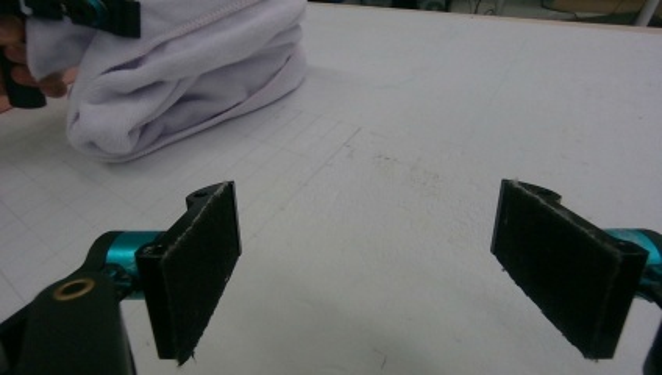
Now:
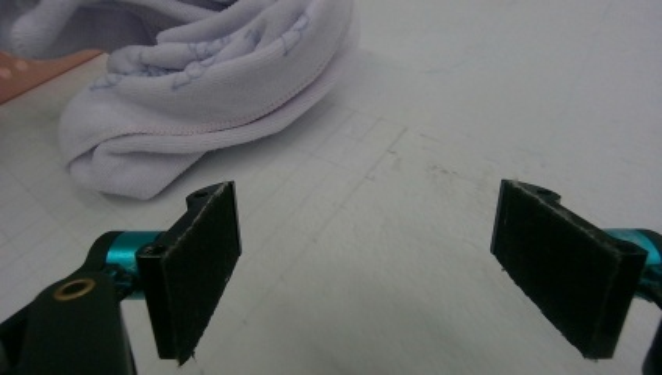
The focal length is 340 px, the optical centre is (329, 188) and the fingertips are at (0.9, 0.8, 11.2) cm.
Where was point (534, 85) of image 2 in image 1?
[463, 96]
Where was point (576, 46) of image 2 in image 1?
[499, 69]
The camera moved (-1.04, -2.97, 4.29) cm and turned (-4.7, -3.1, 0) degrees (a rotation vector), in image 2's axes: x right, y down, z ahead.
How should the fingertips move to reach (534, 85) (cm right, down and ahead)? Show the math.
Same point in image 1: (463, 96)
Lens distortion: small
With the camera's turn undone = (463, 96) rotated by (4.7, 3.1, 0) degrees = (489, 63)
Parallax in x = 489 - 534 = -45 px
Pixels from centre = 489 - 329 = 160 px
Depth = (focal length * move right - pixels from centre * move ahead) / parallax = (340 * (-1.04) - 160 * 4.29) / (-45) = (-353.6 - 686.4) / (-45) = -1040 / (-45) = 23.1 cm
Right of the camera ~ 14.1 cm
Down from the camera ~ -7.1 cm
From the fingertips = (right, down, depth) - fingertips = (14.1, -7.1, 23.1) - (0.9, 0.8, 11.2) = (13.2, -7.9, 11.9) cm
Between the fingers? no
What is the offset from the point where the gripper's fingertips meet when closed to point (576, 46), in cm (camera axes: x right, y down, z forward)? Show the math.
Same point in image 1: (499, 69)
Lens distortion: small
With the camera's turn undone = (499, 69) rotated by (4.7, 3.1, 0) degrees = (529, 33)
Parallax in x = 529 - 576 = -47 px
Pixels from centre = 529 - 329 = 200 px
Depth = (focal length * move right - pixels from centre * move ahead) / parallax = (340 * (-1.04) - 200 * 4.29) / (-47) = (-353.6 - 858) / (-47) = -1211.6 / (-47) = 25.8 cm
Right of the camera ~ 19.0 cm
Down from the camera ~ -10.9 cm
From the fingertips = (right, down, depth) - fingertips = (19.0, -10.9, 25.8) - (0.9, 0.8, 11.2) = (18.1, -11.7, 14.6) cm
Between the fingers? no
